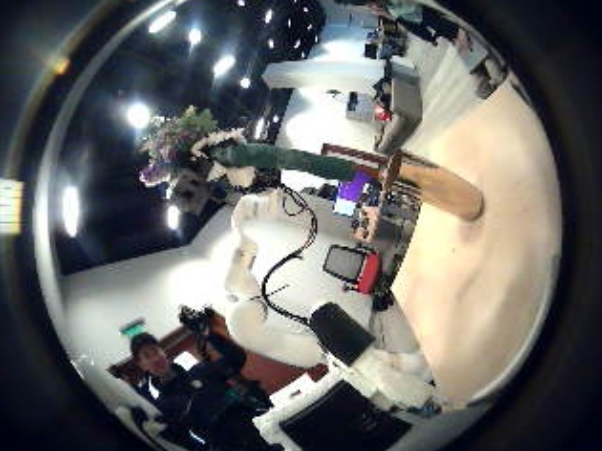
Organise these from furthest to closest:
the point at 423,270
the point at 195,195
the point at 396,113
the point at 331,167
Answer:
the point at 396,113, the point at 423,270, the point at 195,195, the point at 331,167

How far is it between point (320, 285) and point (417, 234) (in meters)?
1.799

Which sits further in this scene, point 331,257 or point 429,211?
point 331,257

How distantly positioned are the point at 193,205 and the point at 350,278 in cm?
198.8

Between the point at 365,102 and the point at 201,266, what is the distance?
16.934ft

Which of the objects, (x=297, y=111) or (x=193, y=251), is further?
(x=297, y=111)

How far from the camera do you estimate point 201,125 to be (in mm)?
231

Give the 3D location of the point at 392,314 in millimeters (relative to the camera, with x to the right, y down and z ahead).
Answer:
(1108, 1072, 1390)

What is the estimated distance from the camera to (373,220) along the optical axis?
1285 mm

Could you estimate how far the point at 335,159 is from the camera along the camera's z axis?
0.189 metres

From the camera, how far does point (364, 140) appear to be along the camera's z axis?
3.488 metres

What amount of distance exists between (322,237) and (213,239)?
2.146 metres

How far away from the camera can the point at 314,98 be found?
11.646 ft

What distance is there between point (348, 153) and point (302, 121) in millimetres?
1715

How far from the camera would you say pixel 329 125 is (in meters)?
3.620

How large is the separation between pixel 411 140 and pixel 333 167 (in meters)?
3.033

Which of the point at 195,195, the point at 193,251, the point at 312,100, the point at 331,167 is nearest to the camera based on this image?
the point at 331,167

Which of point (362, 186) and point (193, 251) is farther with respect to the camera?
point (193, 251)

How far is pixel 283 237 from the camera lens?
2.647 metres

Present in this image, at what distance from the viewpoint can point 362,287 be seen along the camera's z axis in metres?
1.606

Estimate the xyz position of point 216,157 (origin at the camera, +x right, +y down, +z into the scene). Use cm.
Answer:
(-14.4, -11.6, 21.1)

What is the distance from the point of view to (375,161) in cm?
355.3

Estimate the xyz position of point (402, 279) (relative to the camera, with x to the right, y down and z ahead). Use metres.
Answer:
(0.457, 0.246, 0.548)
